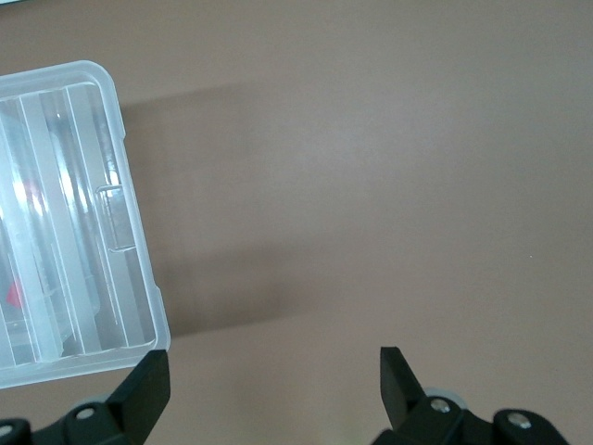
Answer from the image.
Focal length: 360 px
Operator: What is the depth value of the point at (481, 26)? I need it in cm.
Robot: Around 59.2 cm.
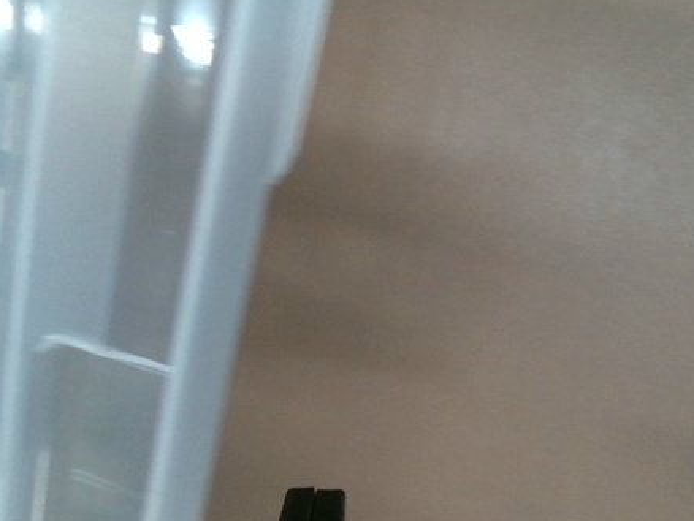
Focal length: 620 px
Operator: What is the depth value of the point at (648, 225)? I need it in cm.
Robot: Around 28.4 cm.
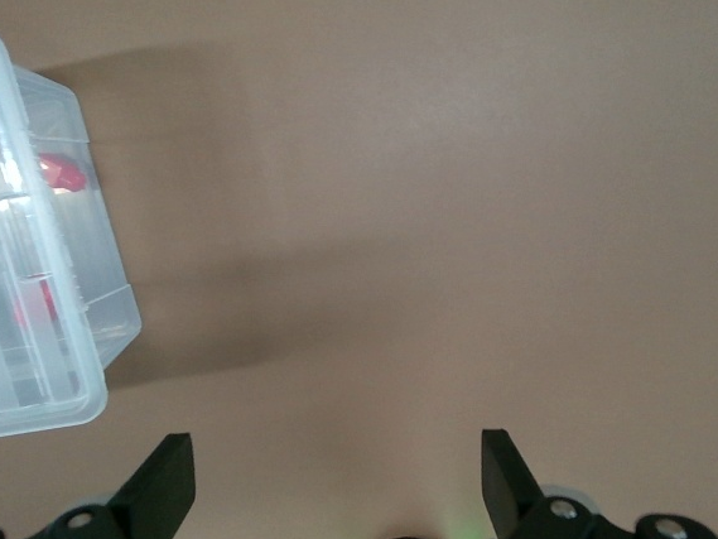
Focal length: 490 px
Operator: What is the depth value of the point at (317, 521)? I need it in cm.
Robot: Around 73.1 cm.
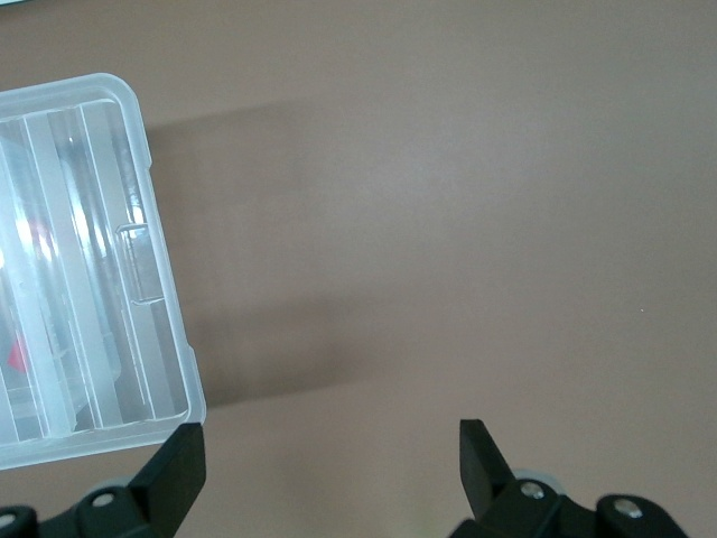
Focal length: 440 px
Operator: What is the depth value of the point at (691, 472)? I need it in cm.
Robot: Around 65.5 cm.
